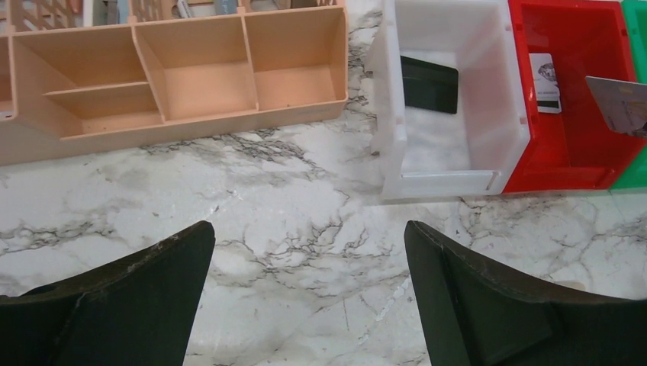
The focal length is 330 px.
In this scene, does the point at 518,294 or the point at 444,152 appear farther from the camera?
the point at 444,152

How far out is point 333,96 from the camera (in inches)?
13.60

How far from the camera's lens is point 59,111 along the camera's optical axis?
266 millimetres

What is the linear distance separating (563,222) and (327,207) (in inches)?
10.21

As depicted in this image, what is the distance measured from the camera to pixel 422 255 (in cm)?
12.6

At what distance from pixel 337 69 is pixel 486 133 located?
15.9 centimetres

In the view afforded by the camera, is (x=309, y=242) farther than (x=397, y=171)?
Yes

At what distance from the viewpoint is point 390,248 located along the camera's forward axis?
1.072 ft

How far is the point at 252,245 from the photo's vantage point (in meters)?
0.310

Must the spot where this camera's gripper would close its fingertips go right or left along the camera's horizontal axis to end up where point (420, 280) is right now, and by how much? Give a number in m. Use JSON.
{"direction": "right", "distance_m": 0.044}

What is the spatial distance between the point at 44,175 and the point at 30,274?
87 mm

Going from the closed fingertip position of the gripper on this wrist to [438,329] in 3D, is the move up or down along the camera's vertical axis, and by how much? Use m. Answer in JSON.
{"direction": "down", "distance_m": 0.029}

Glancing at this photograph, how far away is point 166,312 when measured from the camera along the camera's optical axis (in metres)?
0.103

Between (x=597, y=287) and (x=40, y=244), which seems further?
(x=597, y=287)

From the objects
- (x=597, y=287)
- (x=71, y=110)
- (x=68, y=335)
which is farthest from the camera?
(x=597, y=287)

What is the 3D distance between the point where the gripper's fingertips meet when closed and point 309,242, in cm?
17.2

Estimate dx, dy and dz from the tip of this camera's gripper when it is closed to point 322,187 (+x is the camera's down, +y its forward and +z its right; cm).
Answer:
(-1.9, 17.9, 0.3)

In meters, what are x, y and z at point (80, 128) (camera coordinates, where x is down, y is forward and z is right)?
(-0.053, 0.294, -0.221)

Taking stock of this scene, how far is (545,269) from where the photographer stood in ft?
1.130

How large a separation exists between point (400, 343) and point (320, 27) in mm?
297

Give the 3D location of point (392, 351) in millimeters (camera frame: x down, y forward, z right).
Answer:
(155, 310, 62)

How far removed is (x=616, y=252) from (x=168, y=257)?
1.477ft

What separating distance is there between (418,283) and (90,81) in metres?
0.329

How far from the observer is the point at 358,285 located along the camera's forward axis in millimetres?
317

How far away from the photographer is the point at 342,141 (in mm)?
339

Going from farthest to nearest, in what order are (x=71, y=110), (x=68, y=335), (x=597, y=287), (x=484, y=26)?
(x=597, y=287)
(x=484, y=26)
(x=71, y=110)
(x=68, y=335)

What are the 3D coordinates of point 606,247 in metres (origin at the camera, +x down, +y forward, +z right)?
(0.066, 0.358, 0.307)
